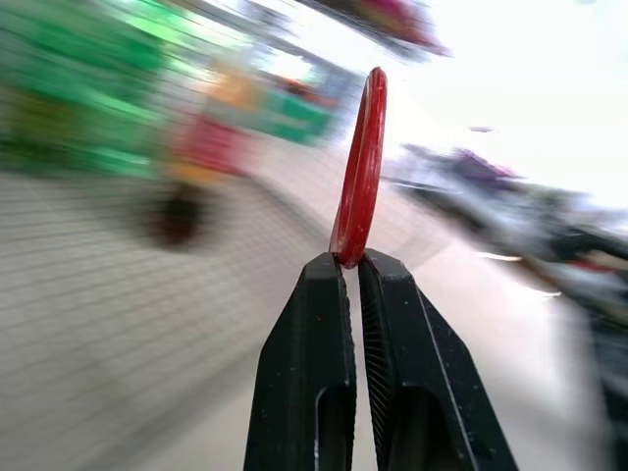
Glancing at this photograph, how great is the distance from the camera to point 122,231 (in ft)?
0.908

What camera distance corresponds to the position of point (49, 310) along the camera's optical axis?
0.197 metres

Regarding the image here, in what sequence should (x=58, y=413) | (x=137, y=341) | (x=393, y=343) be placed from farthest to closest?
(x=137, y=341) → (x=58, y=413) → (x=393, y=343)

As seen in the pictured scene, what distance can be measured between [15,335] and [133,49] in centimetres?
20.0

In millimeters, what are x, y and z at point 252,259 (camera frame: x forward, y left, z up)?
(327, 52, -19)

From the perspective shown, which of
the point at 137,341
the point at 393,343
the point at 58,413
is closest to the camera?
the point at 393,343

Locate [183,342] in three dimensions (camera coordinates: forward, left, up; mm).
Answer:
(222, 75, -61)

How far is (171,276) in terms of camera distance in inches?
10.35

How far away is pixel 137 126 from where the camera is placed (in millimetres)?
310

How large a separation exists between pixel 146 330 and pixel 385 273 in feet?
0.588

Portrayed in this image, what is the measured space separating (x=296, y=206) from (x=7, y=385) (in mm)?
338

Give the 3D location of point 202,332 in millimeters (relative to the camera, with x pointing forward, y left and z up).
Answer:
(236, 68, -58)

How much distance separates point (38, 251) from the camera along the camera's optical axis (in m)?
0.225

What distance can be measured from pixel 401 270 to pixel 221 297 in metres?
0.206

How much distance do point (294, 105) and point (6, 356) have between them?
0.584m

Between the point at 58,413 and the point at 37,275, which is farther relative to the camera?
the point at 37,275

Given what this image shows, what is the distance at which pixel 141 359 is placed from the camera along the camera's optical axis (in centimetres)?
20.0

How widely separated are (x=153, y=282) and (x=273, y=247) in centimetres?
12.9

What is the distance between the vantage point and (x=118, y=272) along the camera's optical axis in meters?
0.242

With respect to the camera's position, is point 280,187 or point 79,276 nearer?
point 79,276

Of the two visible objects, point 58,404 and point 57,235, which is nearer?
point 58,404

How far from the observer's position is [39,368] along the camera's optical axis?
0.171 m

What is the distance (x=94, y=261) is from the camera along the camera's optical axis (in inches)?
9.45
